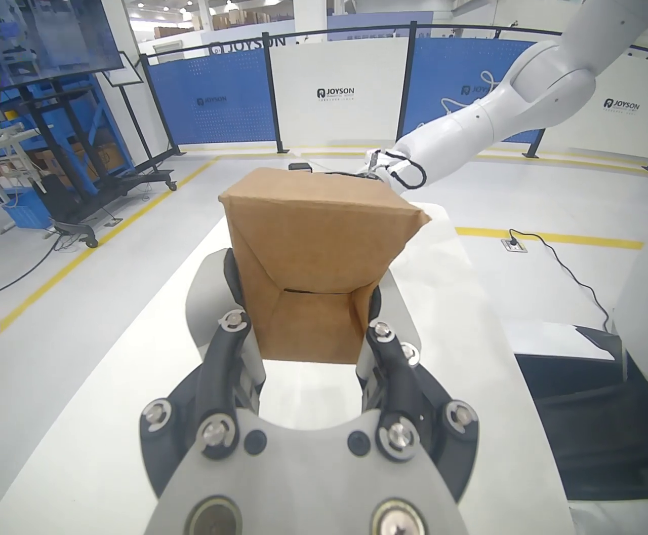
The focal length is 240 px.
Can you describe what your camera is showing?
A two-fingered gripper is around an open brown paper or cardboard container above a white table, with a white robot arm, a screen on a stand, and blue and white barrier panels in the background.

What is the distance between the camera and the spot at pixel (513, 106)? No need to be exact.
32 centimeters

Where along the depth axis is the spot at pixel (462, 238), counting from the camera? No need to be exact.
156 centimeters

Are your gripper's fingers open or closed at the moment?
The gripper is partly open, with its fingers on either side of the brown container.

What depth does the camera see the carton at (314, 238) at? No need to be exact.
9 centimeters

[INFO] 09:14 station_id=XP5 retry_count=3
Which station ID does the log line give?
XP5

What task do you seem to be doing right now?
Handling a brown paper bag or box

